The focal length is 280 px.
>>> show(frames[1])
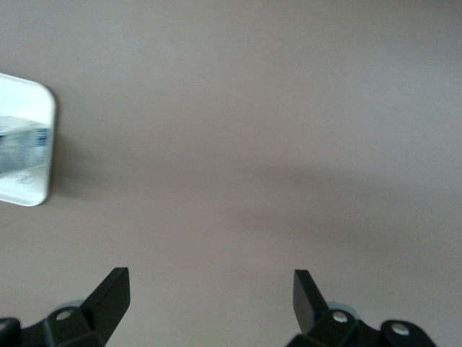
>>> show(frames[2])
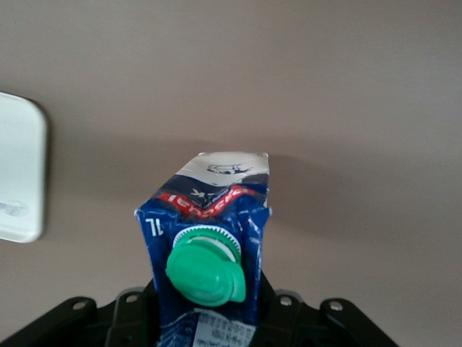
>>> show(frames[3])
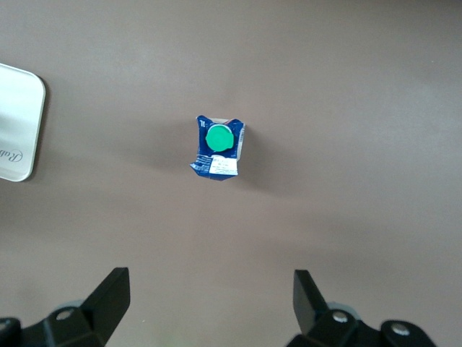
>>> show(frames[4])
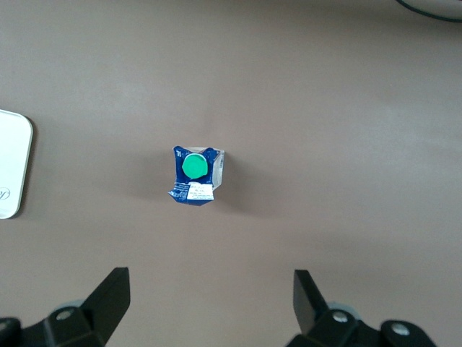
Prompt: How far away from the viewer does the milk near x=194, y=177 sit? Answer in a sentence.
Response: The camera is 378 millimetres from the milk near x=194, y=177.

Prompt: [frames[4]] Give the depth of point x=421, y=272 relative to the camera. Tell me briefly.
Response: 584 millimetres from the camera.

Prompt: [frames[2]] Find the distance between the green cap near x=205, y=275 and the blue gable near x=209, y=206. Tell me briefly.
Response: 30 millimetres or so.

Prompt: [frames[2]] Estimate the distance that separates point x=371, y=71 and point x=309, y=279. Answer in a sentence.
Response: That's roughly 316 millimetres.

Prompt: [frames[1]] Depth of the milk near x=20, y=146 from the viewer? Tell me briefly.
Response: Roughly 441 millimetres from the viewpoint.

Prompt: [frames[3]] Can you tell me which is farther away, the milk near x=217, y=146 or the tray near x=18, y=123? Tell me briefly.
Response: The tray.

